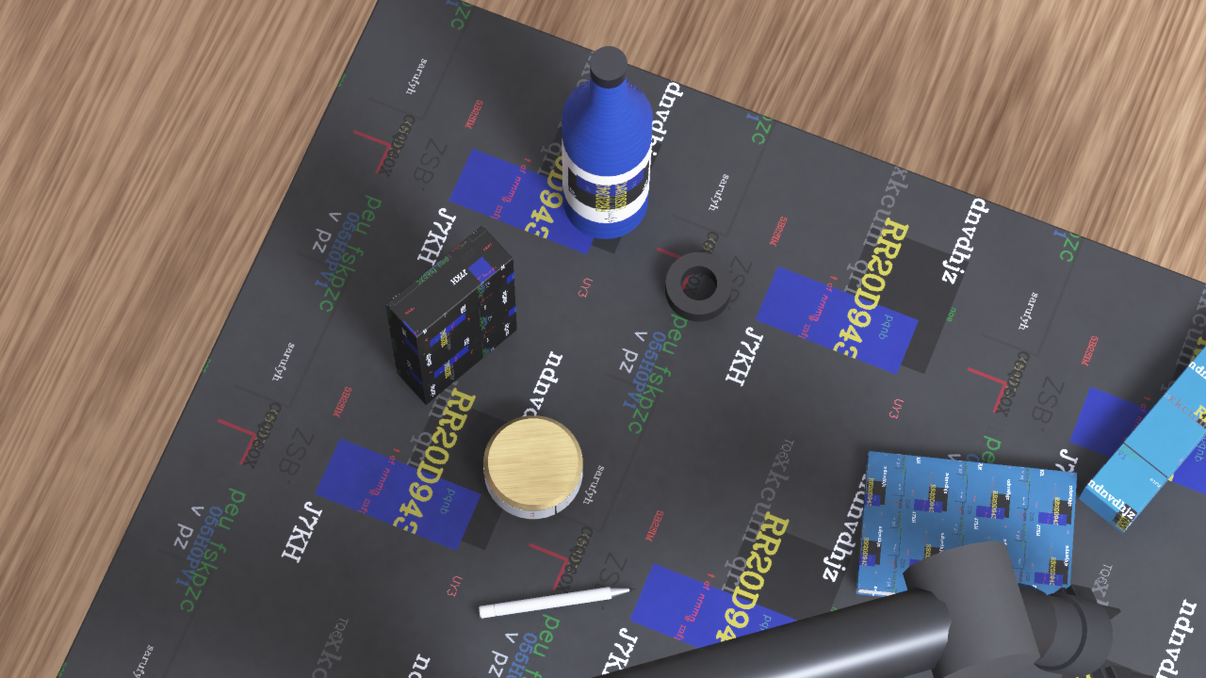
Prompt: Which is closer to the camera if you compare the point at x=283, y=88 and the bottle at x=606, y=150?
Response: The bottle at x=606, y=150

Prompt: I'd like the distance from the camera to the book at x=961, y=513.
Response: 2.78m

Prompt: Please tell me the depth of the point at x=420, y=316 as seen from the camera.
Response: 2.66m

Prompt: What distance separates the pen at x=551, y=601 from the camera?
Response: 2.76m

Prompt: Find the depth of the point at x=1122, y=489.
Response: 2.77m

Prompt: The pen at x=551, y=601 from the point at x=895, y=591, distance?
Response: 0.29m

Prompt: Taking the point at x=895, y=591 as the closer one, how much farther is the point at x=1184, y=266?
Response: 0.93m

